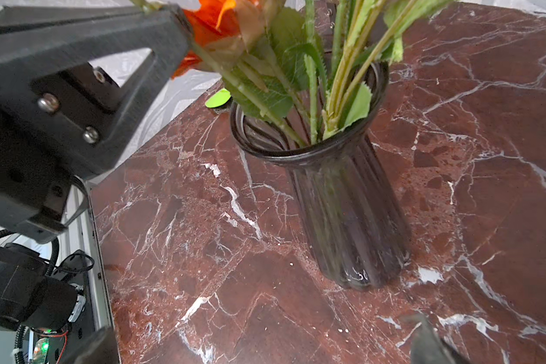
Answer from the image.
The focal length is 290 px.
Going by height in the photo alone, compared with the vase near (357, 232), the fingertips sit lower.
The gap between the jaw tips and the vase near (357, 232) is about 5.9 in.
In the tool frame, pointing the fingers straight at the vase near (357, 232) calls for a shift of 2.8 in right and 2.1 in down.
